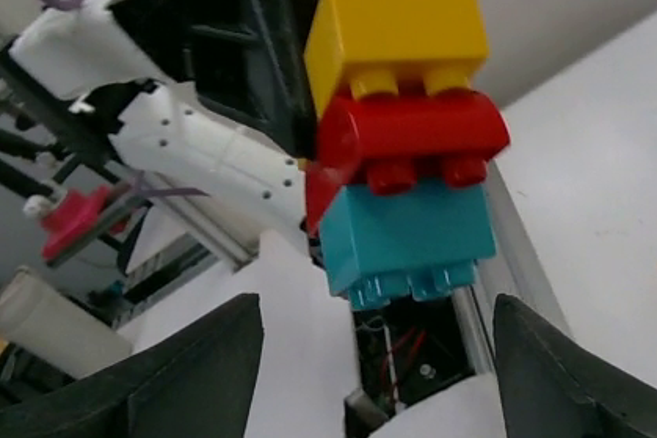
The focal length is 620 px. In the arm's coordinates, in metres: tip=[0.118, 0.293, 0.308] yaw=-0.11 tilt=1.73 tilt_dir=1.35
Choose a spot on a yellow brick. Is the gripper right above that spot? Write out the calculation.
Yellow brick: pixel (388, 33)
Spot straight below the gripper: (375, 308)
Gap right in the image ≈ 0.038 m
Gap up in the image ≈ 0.013 m
Image right, in the arm's axes = (cos(yaw), sin(yaw)) = (cos(-0.11), sin(-0.11)) = (0.994, -0.110)
Image up, in the arm's axes = (-sin(yaw), cos(yaw)) = (0.110, 0.994)
Move = gap right · image right + gap up · image up = 0.038 · (0.994, -0.110) + 0.013 · (0.110, 0.994) = (0.039, 0.009) m
New position = tip + move = (0.118, 0.293) + (0.039, 0.009) = (0.157, 0.302) m
Distance to move = √(0.039² + 0.009²) = 0.040 m
Lined up (within 0.02 m)? 0.040 ≥ 0.02, so no
